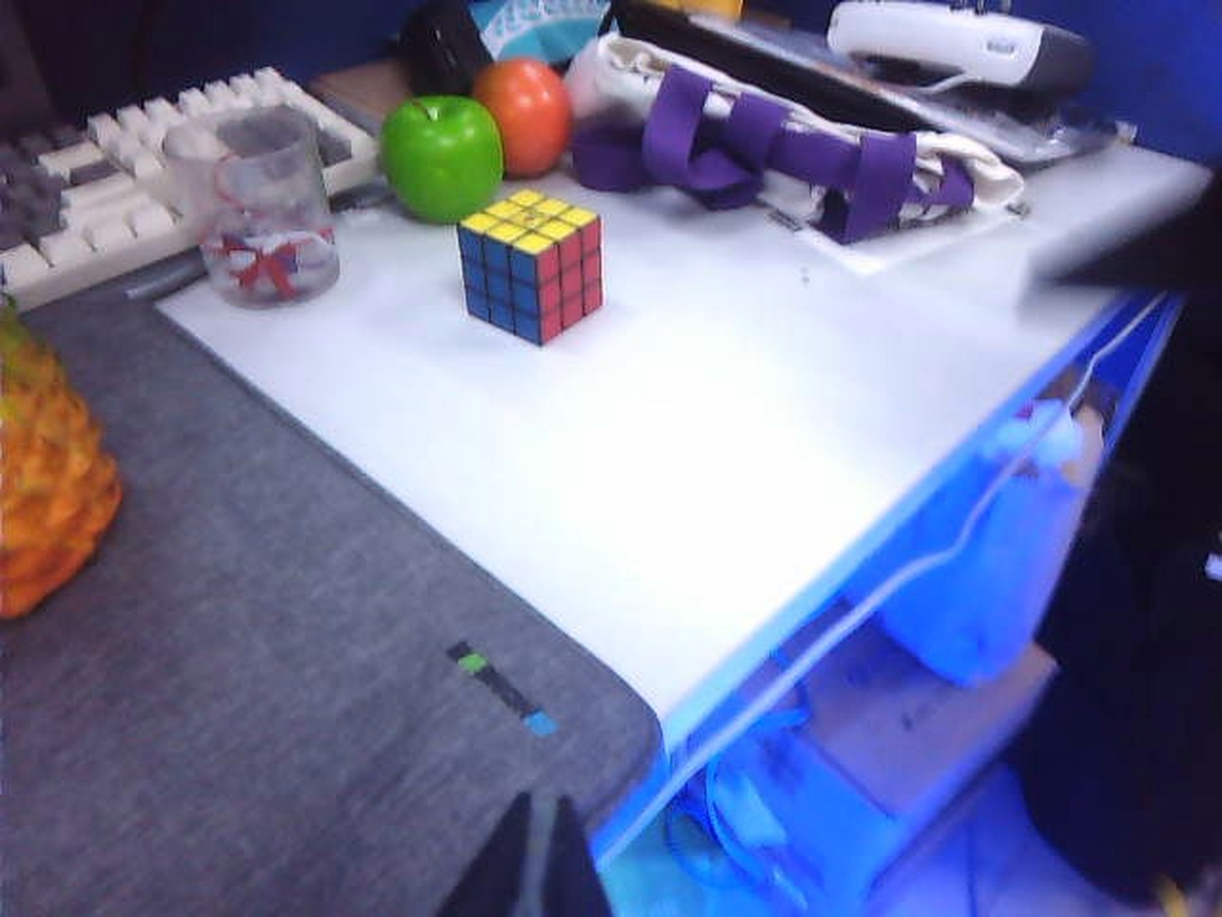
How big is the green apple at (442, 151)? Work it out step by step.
True size: about 8.0 cm
Edge pixels: (442, 96), (442, 222)
Size in the image = 222 - 96 = 126 px
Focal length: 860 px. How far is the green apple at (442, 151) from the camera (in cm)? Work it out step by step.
Distance = focal length * true size / size in the image = 860 * 8.0 / 126 = 54.6 cm
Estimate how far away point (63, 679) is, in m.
0.292
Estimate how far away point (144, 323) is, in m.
0.458
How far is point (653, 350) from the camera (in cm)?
48.2
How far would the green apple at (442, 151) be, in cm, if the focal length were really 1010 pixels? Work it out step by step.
Distance = focal length * true size / size in the image = 1010 * 8.0 / 126 = 64.1 cm
